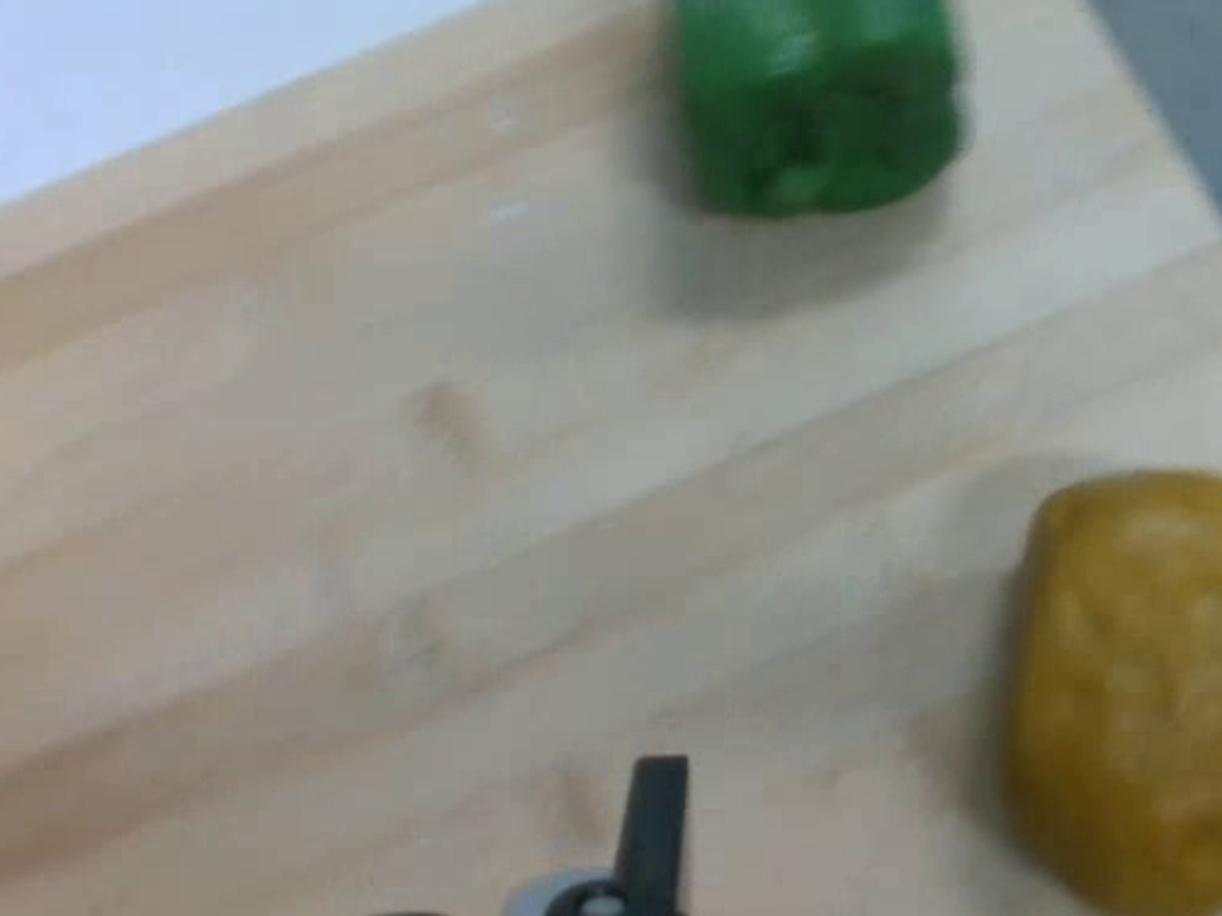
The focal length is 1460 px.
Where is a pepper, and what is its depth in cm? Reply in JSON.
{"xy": [817, 76], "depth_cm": 30.4}
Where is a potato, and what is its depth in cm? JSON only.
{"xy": [1150, 686], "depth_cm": 28.1}
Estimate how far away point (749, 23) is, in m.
0.302
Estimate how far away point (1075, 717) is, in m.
0.283
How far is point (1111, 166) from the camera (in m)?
0.360
